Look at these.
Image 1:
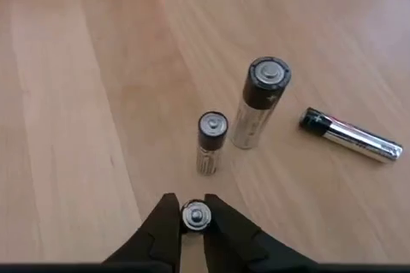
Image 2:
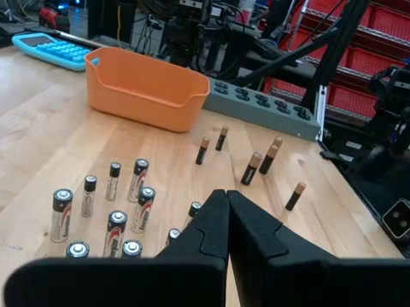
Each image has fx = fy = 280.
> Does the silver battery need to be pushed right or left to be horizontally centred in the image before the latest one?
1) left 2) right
1
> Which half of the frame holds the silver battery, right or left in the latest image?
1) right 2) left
2
